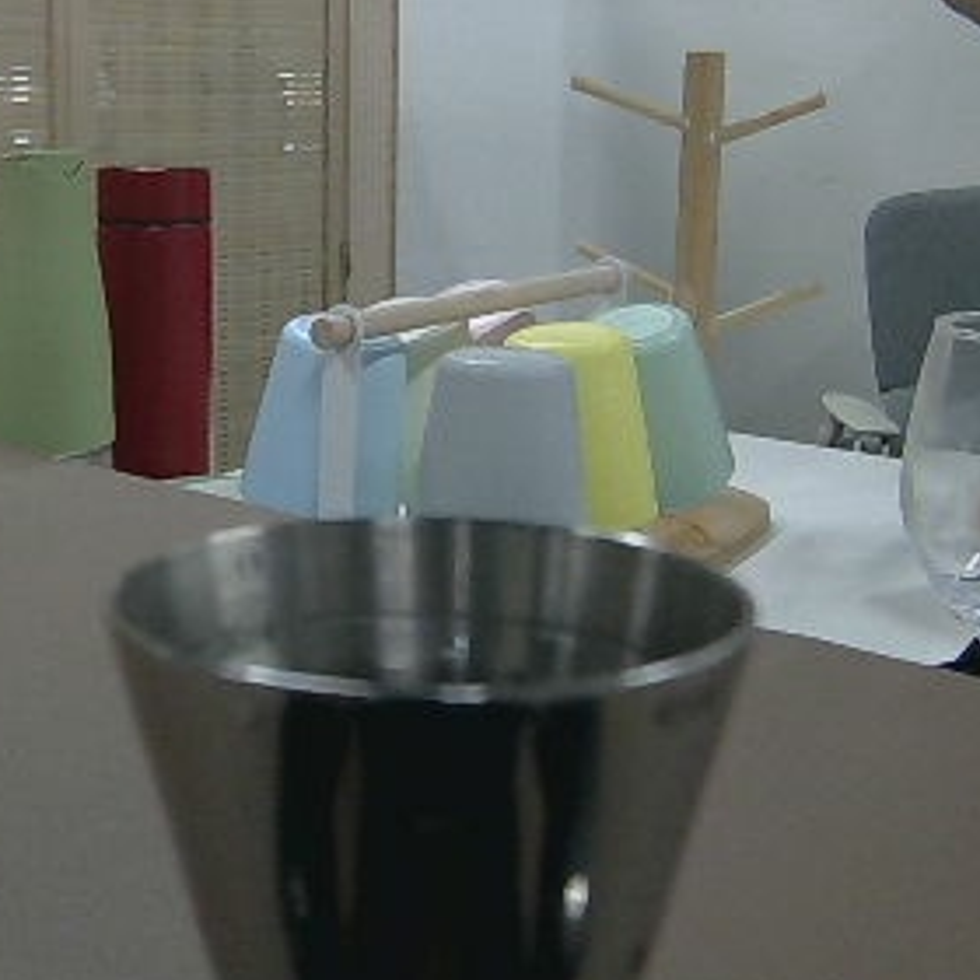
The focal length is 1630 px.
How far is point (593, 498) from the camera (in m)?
0.702
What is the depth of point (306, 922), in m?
0.154
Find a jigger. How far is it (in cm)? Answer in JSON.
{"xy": [428, 736], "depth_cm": 14.5}
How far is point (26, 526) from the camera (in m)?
0.624
